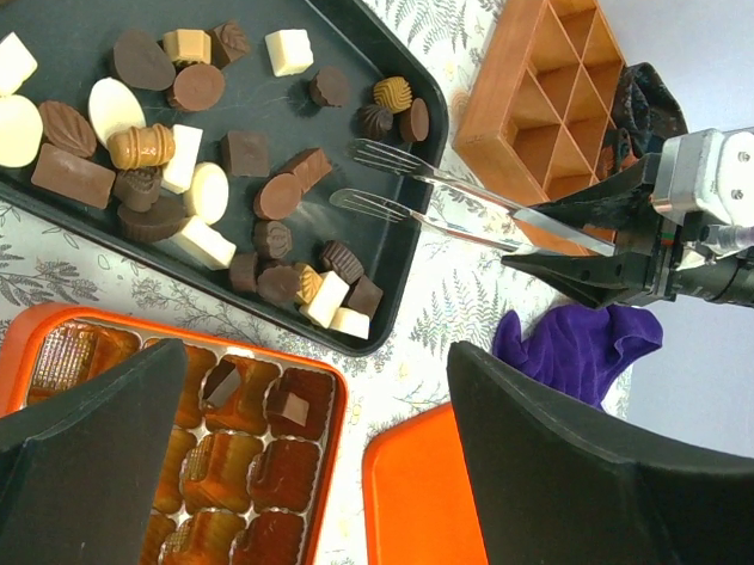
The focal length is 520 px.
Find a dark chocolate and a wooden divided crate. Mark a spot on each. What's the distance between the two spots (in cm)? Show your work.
Dark chocolate: at (69, 176), depth ~ 25.1 cm
Wooden divided crate: at (534, 126), depth ~ 53.1 cm
Difference across the image ~ 36.1 cm
Depth difference = 53.1 - 25.1 = 28.0 cm
Distance = sqrt(difference across the image**2 + depth difference**2) = sqrt(36.1**2 + 28.0**2) = 45.7 cm
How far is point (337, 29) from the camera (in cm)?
38.5
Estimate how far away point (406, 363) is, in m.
0.443
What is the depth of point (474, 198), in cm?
50.4
